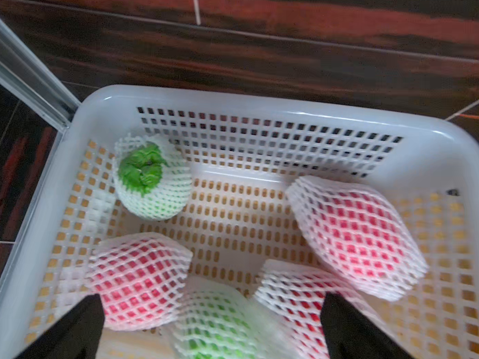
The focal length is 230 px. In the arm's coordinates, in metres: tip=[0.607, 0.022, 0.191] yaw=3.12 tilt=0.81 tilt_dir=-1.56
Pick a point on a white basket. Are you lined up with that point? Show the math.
White basket: pixel (263, 106)
Spot straight below the gripper: (212, 281)
Gap right in the image ≈ 0.047 m
Gap up in the image ≈ 0.135 m
Image right, in the arm's axes = (cos(yaw), sin(yaw)) = (cos(3.12), sin(3.12)) = (-1.000, 0.022)
Image up, in the arm's axes = (-sin(yaw), cos(yaw)) = (-0.022, -1.000)
Move = gap right · image right + gap up · image up = 0.047 · (-1.000, 0.022) + 0.135 · (-0.022, -1.000) = (-0.050, -0.134) m
Goal = tip + move = (0.607, 0.022) + (-0.050, -0.134) = (0.557, -0.112) m
Length of the move = √((-0.050)² + (-0.134)²) = 0.143 m
Lined up (within 0.02 m)? 0.143 ≥ 0.02, so no
